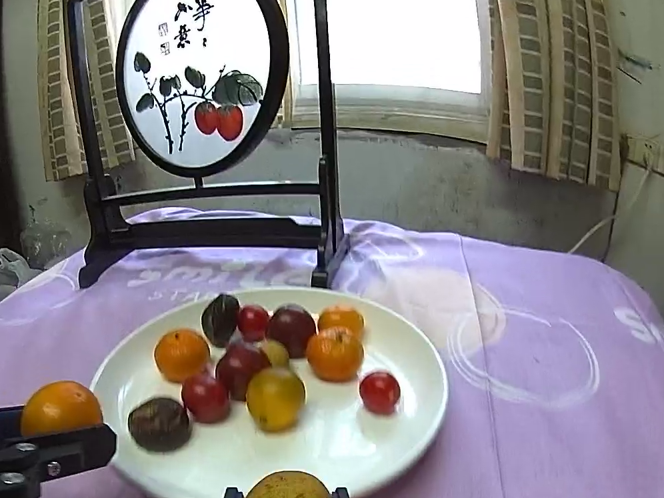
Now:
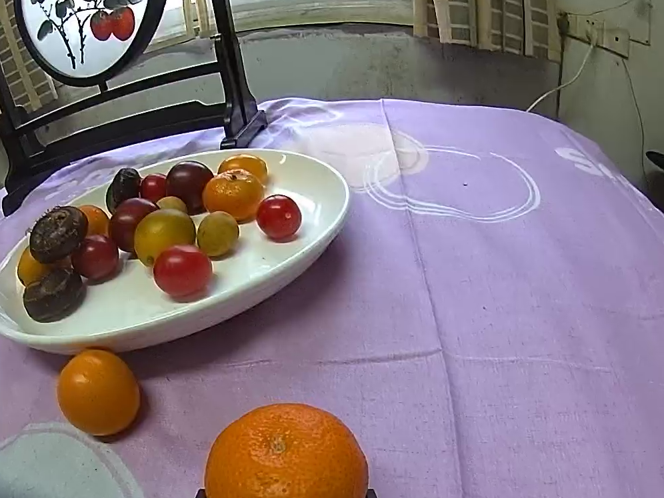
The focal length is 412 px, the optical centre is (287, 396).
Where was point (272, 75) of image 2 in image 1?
[346, 177]
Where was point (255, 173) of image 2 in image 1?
[355, 329]
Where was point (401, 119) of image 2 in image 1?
[478, 266]
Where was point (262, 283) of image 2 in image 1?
[379, 481]
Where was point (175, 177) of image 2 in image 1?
[279, 320]
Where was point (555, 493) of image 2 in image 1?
out of view
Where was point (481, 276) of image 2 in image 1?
[544, 468]
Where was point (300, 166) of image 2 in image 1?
[396, 327]
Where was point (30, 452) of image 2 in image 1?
out of view
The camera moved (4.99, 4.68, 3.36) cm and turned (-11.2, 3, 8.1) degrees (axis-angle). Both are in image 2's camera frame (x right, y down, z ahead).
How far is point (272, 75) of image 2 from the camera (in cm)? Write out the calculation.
In image 1: (346, 177)
Lens distortion: too large to triangulate
Estimated depth ≈ 81.8 cm
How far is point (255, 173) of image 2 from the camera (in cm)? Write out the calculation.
In image 1: (355, 329)
Lens distortion: too large to triangulate
Estimated depth ≈ 28.6 cm
